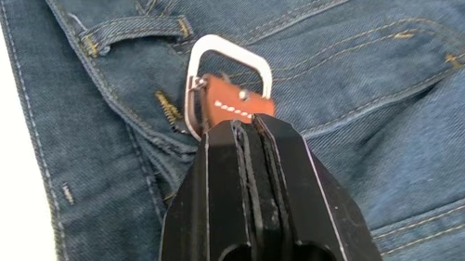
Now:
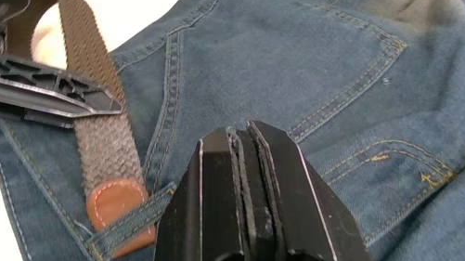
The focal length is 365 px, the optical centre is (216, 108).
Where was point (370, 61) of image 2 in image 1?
out of view
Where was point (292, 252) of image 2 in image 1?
on the gripper
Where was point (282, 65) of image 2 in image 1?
out of view
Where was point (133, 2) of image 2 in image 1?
out of view
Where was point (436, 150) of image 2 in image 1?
out of view
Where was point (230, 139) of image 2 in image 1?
on the gripper
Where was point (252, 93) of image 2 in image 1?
out of view
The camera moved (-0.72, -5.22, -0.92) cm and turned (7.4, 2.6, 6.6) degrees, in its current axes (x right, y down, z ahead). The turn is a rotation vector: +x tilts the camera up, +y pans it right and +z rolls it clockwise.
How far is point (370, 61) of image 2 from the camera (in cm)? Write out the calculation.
Match in image 1: out of view, so can't triangulate
Estimated depth ≈ 25.7 cm
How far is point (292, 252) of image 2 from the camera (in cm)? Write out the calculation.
Match in image 1: it moves with the camera, so can't triangulate
Estimated depth ≈ 5.6 cm
